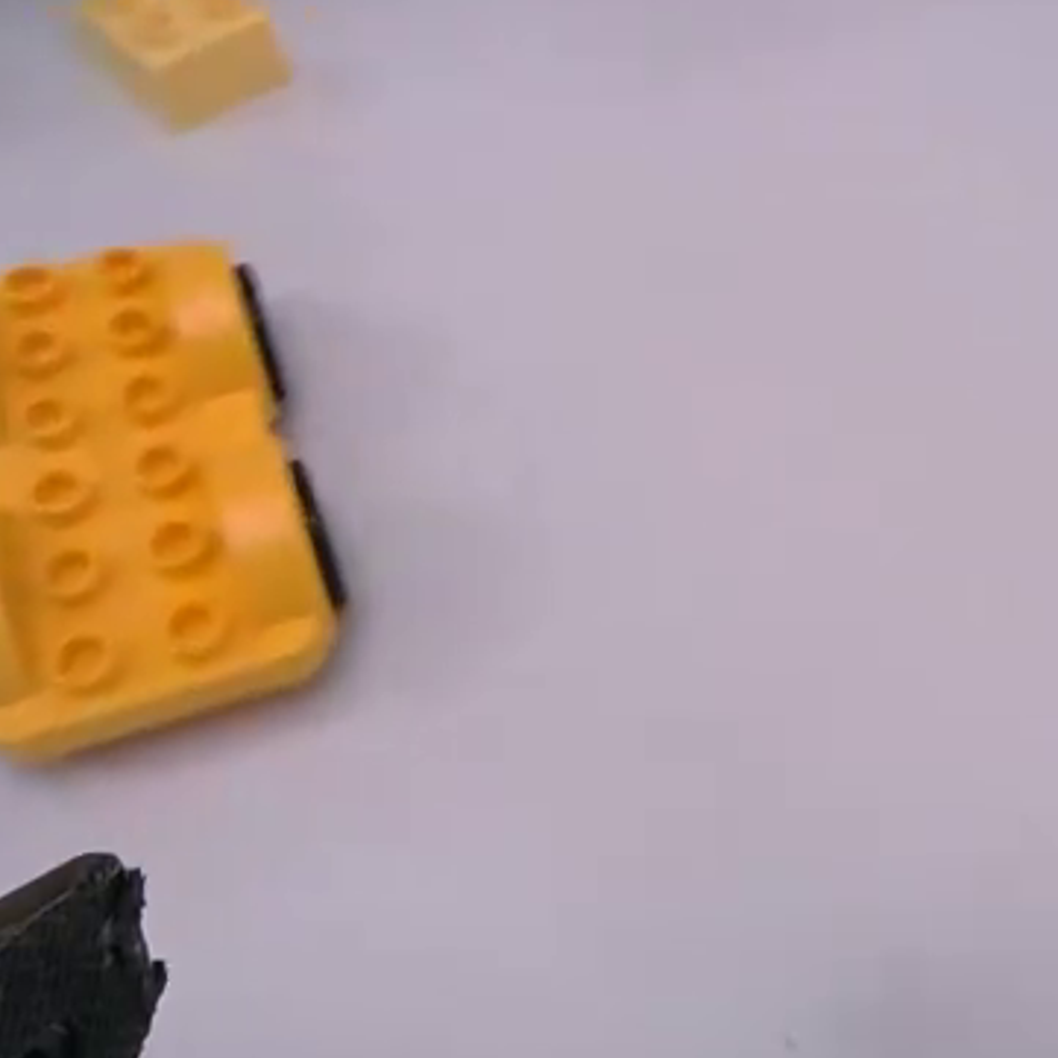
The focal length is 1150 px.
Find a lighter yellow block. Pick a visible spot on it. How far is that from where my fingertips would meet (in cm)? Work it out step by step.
Where the fingertips would meet: pixel (703, 915), depth: about 9.5 cm
Lighter yellow block: pixel (186, 39), depth: about 25.6 cm
Ahead = object depth - fingertip depth = 25.6 - 9.5 = 16.1 cm
Right of the fingertips: about -11.5 cm
Down from the fingertips: about -13.7 cm
Distance = sqrt(ahead^2 + right^2 + down^2) = sqrt(16.1^2 + (-11.5)^2 + (-13.7)^2) = 24.1 cm
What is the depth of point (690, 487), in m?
0.224
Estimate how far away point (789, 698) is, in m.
0.201
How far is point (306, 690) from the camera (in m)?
0.194
